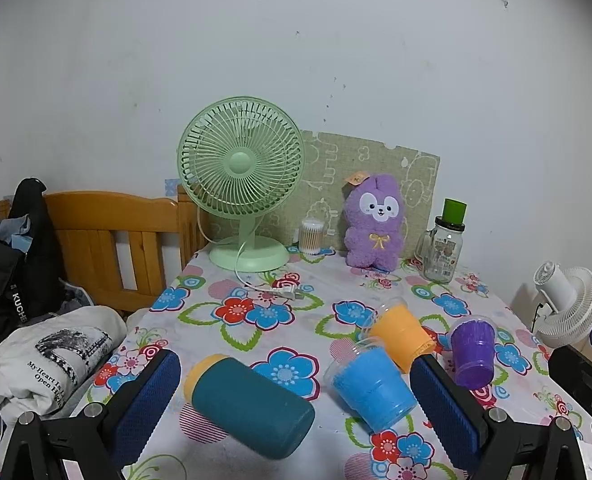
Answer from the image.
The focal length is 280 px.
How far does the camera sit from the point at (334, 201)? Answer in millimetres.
about 669 millimetres
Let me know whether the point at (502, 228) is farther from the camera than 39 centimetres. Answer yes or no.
yes
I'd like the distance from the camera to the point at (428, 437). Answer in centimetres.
about 20.5 centimetres
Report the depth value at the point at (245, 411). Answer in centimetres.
about 18.5 centimetres
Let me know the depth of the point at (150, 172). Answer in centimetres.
about 63.8 centimetres
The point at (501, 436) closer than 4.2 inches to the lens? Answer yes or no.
yes
